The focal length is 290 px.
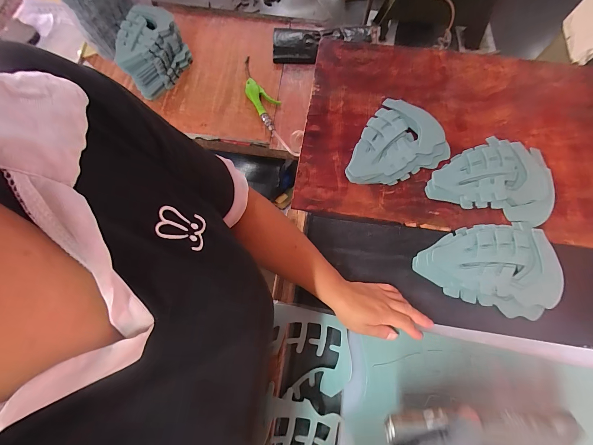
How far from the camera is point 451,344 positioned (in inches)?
16.44

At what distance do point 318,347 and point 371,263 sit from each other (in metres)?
0.16

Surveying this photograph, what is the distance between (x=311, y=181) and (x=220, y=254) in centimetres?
33.5

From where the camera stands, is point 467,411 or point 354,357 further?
point 354,357

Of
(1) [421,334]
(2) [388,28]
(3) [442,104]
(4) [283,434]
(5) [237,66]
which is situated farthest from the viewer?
(2) [388,28]

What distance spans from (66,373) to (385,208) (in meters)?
0.48

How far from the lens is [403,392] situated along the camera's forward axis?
402 millimetres

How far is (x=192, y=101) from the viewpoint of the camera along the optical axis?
0.88 meters

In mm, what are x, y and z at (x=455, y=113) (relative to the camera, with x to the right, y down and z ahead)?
(324, -223, 591)

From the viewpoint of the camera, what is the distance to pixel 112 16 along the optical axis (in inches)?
31.56

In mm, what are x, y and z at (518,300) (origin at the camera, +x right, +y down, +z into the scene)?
(347, 122, 453)

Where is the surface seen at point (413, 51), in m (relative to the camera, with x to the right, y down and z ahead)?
(0.257, -0.373, 0.633)

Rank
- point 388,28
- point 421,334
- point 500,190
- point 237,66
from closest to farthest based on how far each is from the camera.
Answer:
1. point 421,334
2. point 500,190
3. point 237,66
4. point 388,28

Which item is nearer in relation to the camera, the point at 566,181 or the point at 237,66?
the point at 566,181

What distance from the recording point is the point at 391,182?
53.3 centimetres

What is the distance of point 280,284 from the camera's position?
453 millimetres

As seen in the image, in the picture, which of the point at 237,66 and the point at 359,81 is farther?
the point at 237,66

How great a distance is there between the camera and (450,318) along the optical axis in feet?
1.51

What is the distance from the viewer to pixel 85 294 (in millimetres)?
165

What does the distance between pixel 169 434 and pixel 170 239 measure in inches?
4.91

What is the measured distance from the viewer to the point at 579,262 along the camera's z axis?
0.48 metres

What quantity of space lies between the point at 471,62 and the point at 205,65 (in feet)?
2.44

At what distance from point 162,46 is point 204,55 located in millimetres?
205
